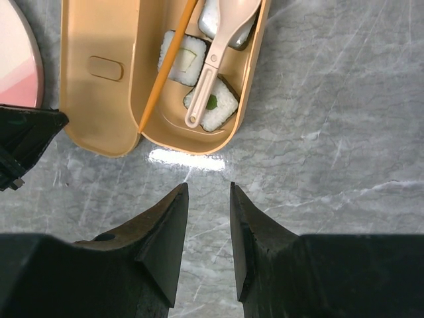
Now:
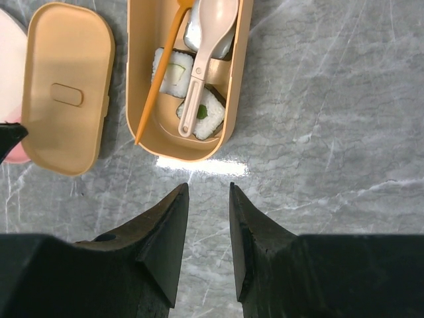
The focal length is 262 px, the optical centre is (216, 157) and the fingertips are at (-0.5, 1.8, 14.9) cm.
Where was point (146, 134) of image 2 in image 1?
[149, 123]
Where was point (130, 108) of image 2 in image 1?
[133, 95]
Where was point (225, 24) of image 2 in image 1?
[247, 11]
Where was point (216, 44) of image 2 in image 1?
[235, 31]
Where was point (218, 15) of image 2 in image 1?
[240, 1]
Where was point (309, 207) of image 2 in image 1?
[311, 205]
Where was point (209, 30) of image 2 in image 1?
[228, 15]
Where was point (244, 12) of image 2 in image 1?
[267, 0]
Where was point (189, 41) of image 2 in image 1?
[204, 26]
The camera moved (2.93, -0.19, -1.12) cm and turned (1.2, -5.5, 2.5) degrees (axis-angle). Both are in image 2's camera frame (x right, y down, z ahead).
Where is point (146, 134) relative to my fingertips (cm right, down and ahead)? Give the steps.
Same point in image 1: (149, 123)
Lens distortion: small
Corrected for the turn = (149, 123) rotated by (-1.2, 5.5, -2.5) degrees = (174, 132)
Disparity in x = 174 - 146 = 28 px
Pixels from centre = 174 - 216 = -42 px
Depth = (focal length * move right - pixels from centre * move ahead) / disparity = (262 * 2.93 - (-42) * (-1.12)) / 28 = (767.66 - 47.04) / 28 = 720.62 / 28 = 25.7 cm
Right of the camera = (x - centre x) * depth / focal length = (146 - 216) * 25.7 / 262 = -6.9 cm
Down from the camera = (y - centre y) * depth / focal length = (134 - 157) * 25.7 / 262 = -2.3 cm
From the fingertips = (right, down, depth) - fingertips = (-6.9, -2.3, 25.7) - (-0.5, 1.8, 14.9) = (-6.4, -4.1, 10.8) cm
Would the fingertips close on that exact spot? no
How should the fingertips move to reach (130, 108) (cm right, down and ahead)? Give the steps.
Same point in image 1: (133, 95)
Lens distortion: small
Corrected for the turn = (133, 95) rotated by (-1.2, 5.5, -2.5) degrees = (158, 105)
Disparity in x = 158 - 130 = 28 px
Pixels from centre = 158 - 216 = -58 px
Depth = (focal length * move right - pixels from centre * move ahead) / disparity = (262 * 2.93 - (-58) * (-1.12)) / 28 = (767.66 - 64.96) / 28 = 702.7 / 28 = 25.1 cm
Right of the camera = (x - centre x) * depth / focal length = (130 - 216) * 25.1 / 262 = -8.2 cm
Down from the camera = (y - centre y) * depth / focal length = (108 - 157) * 25.1 / 262 = -4.7 cm
From the fingertips = (right, down, depth) - fingertips = (-8.2, -4.7, 25.1) - (-0.5, 1.8, 14.9) = (-7.7, -6.5, 10.2) cm
Would the fingertips close on that exact spot? no
